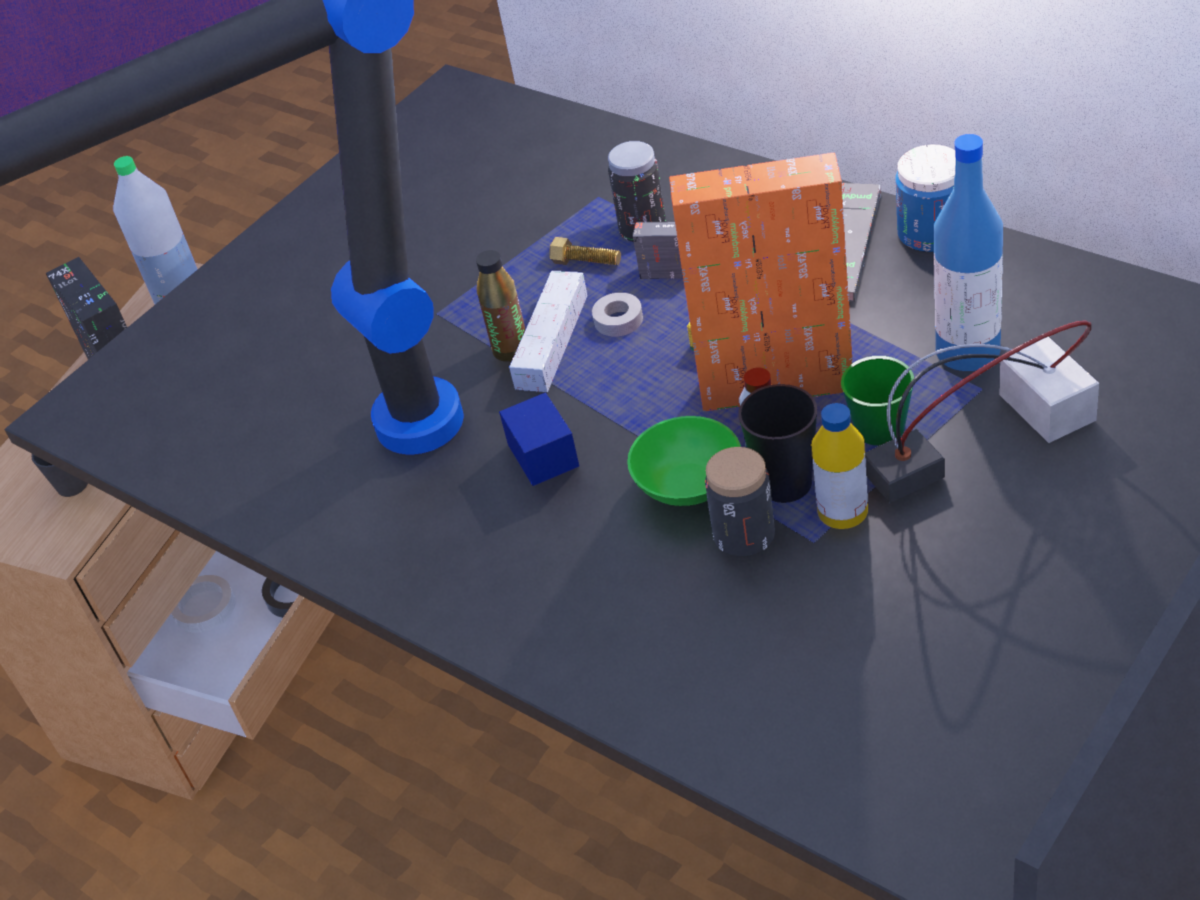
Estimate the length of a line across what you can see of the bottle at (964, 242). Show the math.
Real size ~ 7.4 cm
Endpoints: (934, 242), (1002, 242)
Apparent size = 1002 - 934 = 68 px
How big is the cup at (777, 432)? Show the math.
Real size ~ 13.1 cm
Endpoints: (777, 384), (777, 501)
Apparent size = 501 - 384 = 117 px
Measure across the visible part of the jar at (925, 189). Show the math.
Real size ~ 13.1 cm
Endpoints: (925, 146), (925, 251)
Apparent size = 251 - 146 = 105 px
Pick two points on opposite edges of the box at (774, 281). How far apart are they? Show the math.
Real size ~ 17.9 cm
Endpoints: (686, 294), (846, 271)
Apparent size = sqrt((846 - 686)**2 + (294 - 271)**2) = 162 px
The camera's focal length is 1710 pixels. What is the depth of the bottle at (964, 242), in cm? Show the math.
Depth = focal length * real size / apparent size = 1710 * 7.4 / 68 = 186.1 cm
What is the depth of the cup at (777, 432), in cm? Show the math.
Depth = focal length * real size / apparent size = 1710 * 13.1 / 117 = 191.5 cm
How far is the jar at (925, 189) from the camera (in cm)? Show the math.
Depth = focal length * real size / apparent size = 1710 * 13.1 / 105 = 213.3 cm
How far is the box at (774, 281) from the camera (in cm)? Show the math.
Depth = focal length * real size / apparent size = 1710 * 17.9 / 162 = 188.9 cm
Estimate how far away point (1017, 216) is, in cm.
237.3
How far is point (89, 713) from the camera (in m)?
2.812
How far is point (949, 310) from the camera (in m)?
1.961
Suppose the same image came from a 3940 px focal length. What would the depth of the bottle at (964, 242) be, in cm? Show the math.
Depth = focal length * real size / apparent size = 3940 * 7.4 / 68 = 428.8 cm
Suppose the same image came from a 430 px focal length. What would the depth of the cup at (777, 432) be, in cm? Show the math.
Depth = focal length * real size / apparent size = 430 * 13.1 / 117 = 48.1 cm
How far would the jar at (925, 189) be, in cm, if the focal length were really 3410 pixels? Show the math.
Depth = focal length * real size / apparent size = 3410 * 13.1 / 105 = 425.4 cm
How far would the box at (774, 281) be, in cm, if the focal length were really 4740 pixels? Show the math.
Depth = focal length * real size / apparent size = 4740 * 17.9 / 162 = 523.7 cm
